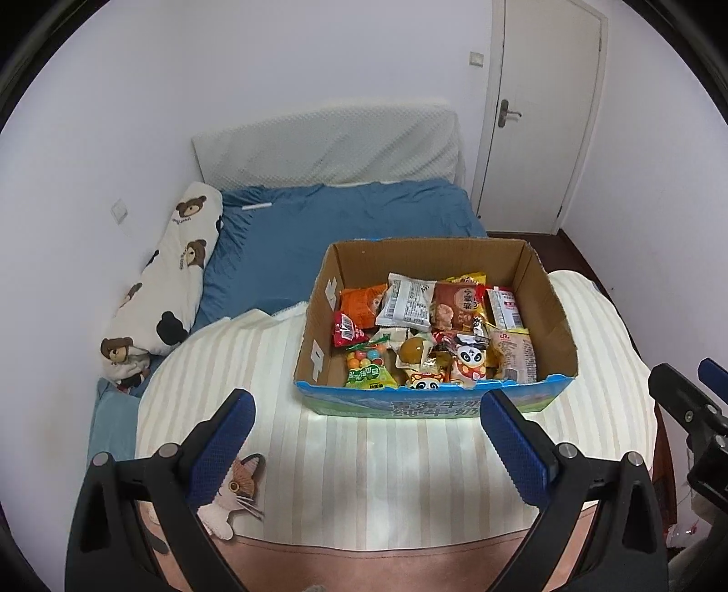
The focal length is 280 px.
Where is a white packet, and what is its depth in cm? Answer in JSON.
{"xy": [407, 301], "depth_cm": 39.4}
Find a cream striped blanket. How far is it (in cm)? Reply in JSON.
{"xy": [364, 464], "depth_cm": 30.5}
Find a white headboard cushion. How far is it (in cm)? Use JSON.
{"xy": [327, 146], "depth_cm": 126.0}
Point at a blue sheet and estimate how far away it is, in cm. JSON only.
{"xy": [318, 227], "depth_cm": 115.5}
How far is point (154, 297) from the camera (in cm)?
78.6
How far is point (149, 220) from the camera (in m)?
0.90
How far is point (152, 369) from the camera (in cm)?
74.2
